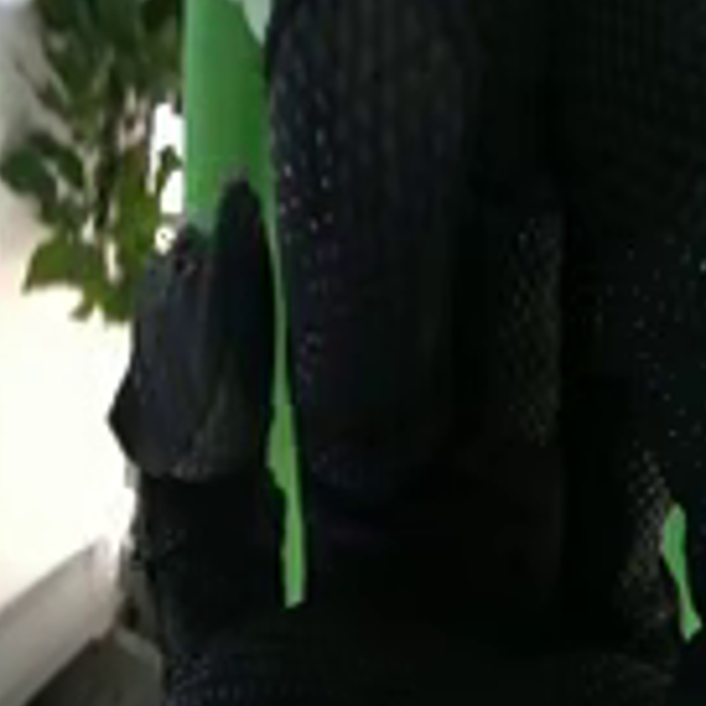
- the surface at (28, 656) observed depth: 2.8 metres
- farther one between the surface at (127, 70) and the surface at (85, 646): the surface at (85, 646)
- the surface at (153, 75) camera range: 2.5 metres
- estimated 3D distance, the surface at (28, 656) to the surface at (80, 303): 0.9 metres
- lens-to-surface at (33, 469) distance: 2.7 metres
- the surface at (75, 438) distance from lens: 2.9 metres
